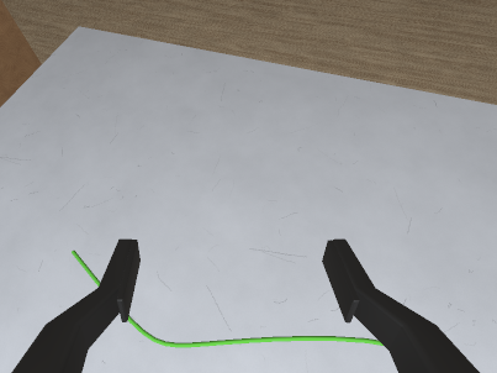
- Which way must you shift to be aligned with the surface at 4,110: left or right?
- Should be left.
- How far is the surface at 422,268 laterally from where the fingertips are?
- Best guess: 0.17 m right.
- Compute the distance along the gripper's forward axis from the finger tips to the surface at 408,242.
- 0.12 m more.
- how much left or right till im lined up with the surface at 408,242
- 0.17 m right.
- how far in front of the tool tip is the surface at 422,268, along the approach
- It's 0.10 m.
